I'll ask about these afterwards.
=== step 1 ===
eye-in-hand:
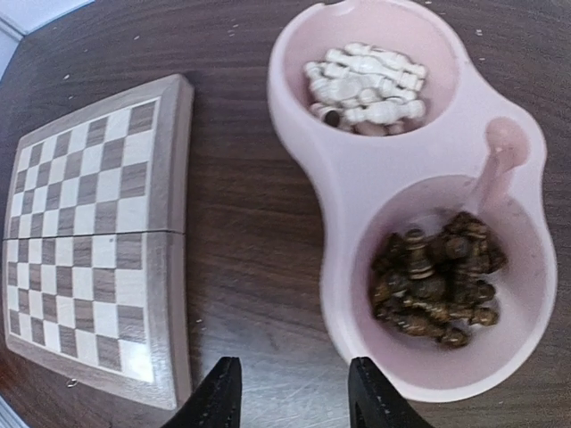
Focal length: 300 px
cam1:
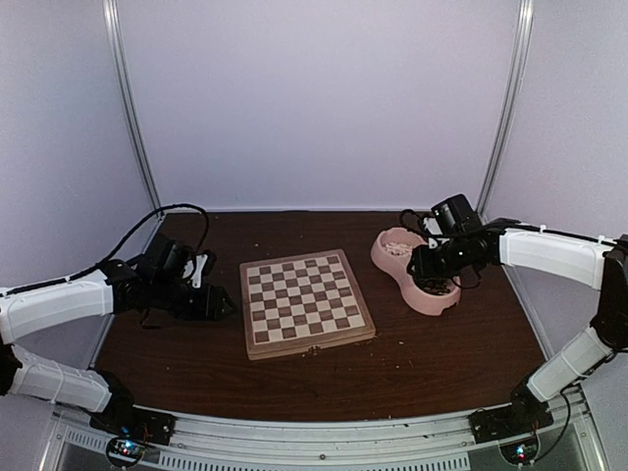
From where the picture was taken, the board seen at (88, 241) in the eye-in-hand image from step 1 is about 23.0 cm away.
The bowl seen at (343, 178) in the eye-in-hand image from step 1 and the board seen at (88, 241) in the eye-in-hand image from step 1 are 22.5 cm apart.
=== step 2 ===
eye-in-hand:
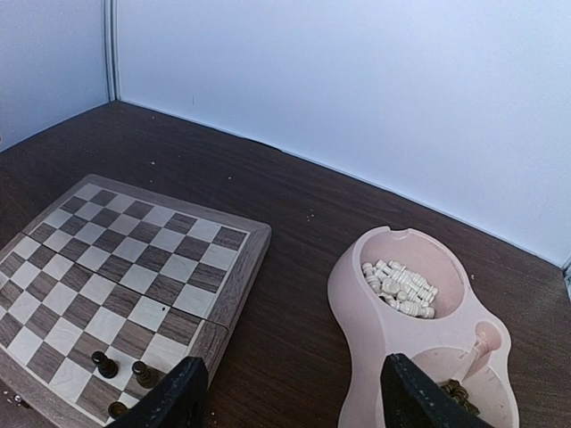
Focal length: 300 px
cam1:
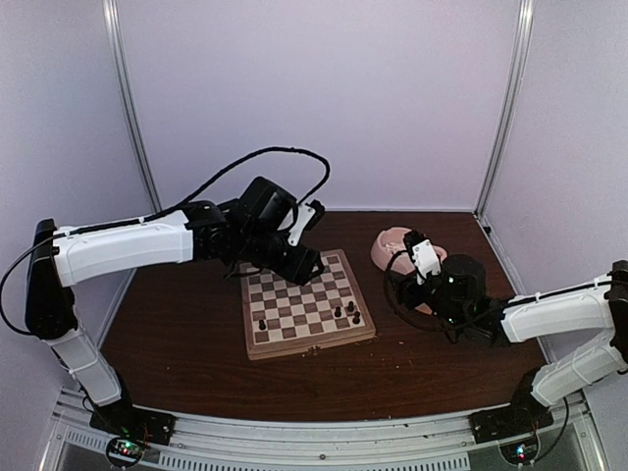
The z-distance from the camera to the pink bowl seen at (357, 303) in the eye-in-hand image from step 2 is 26.5 cm.
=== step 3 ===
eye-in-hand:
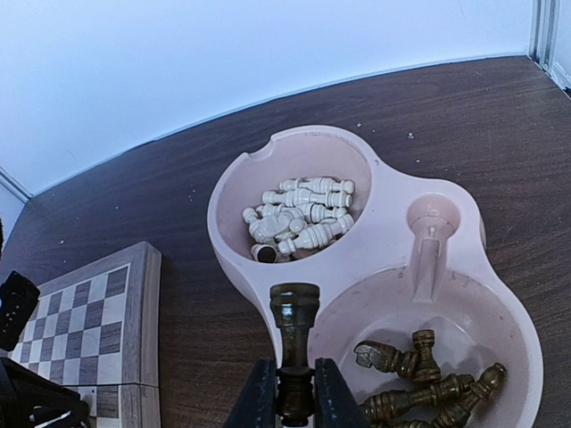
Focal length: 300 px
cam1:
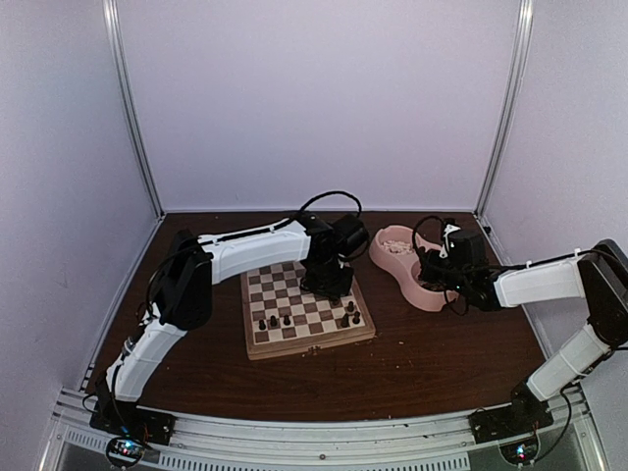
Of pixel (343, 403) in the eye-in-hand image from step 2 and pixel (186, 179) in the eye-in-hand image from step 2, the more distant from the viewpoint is pixel (186, 179) in the eye-in-hand image from step 2.
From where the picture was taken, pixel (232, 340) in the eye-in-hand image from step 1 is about 21.4 cm away.
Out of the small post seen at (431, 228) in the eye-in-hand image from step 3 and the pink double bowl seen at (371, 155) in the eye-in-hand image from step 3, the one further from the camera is the pink double bowl.
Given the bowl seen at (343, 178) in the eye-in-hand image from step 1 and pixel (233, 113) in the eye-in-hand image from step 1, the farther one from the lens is pixel (233, 113) in the eye-in-hand image from step 1.
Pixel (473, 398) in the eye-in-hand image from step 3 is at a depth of 11.9 cm.
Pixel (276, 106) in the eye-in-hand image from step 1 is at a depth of 19.7 cm.
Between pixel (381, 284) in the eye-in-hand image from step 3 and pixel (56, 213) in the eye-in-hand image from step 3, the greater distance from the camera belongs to pixel (56, 213) in the eye-in-hand image from step 3.
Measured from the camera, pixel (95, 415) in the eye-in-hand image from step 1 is 22.7 cm away.
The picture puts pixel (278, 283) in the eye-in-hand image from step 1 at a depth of 21.5 cm.
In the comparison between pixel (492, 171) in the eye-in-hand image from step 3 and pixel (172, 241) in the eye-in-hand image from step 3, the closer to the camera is pixel (492, 171) in the eye-in-hand image from step 3.
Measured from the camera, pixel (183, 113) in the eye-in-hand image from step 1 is 24.3 cm away.
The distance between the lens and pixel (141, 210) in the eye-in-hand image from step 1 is 22.2 cm.
